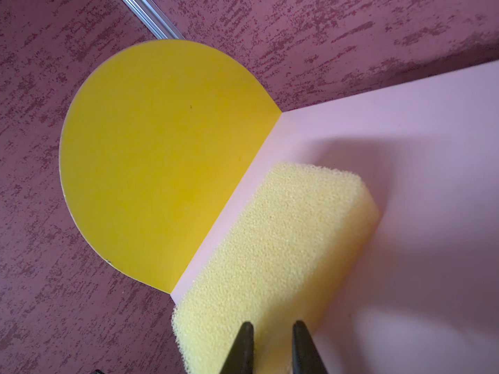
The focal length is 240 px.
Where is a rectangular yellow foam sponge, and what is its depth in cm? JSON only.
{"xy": [283, 235], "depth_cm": 11.2}
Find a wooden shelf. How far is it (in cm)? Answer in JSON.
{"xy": [481, 162], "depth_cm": 10.0}
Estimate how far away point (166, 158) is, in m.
0.192
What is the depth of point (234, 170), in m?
0.229
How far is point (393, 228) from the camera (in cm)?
10.9
